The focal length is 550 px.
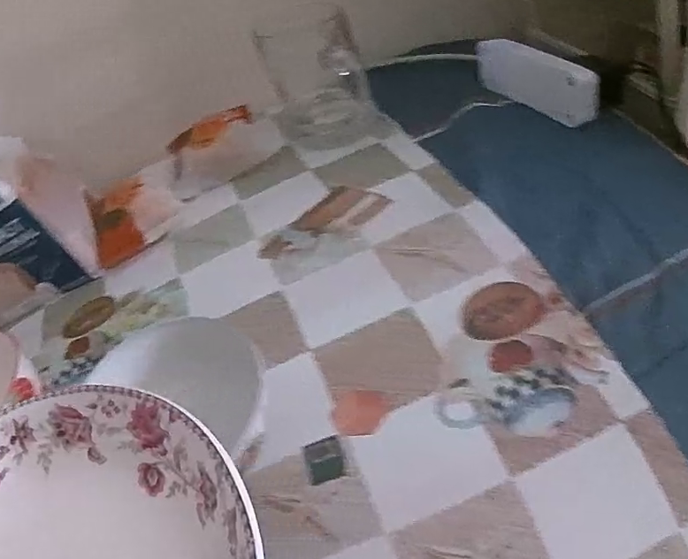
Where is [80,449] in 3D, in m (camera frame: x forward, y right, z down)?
(0.159, -0.088, 0.055)

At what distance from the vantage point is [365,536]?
23.5cm

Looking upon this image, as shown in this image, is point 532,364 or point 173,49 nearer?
point 532,364

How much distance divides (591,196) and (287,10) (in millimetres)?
337

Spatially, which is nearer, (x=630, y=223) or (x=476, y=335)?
(x=476, y=335)

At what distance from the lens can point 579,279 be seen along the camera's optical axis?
0.314m

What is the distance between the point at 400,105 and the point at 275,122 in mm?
117

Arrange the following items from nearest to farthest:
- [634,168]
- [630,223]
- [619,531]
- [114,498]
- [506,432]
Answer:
[114,498], [619,531], [506,432], [630,223], [634,168]

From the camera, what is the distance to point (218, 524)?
0.124 metres

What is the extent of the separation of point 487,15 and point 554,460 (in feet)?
1.693

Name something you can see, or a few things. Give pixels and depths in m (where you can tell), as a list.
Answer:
- glass (316, 70)
- white round bowl (191, 371): 0.288 m
- blue cloth (653, 238): 0.326 m

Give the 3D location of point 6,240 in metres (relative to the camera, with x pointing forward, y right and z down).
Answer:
(0.379, -0.263, -0.047)

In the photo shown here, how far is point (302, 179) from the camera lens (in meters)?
0.453

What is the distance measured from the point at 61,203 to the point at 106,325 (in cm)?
11.4

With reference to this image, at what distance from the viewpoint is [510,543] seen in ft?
0.712

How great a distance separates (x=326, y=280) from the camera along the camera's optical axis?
0.360m

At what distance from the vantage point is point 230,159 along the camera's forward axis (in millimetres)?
474

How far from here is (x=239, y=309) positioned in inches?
14.30
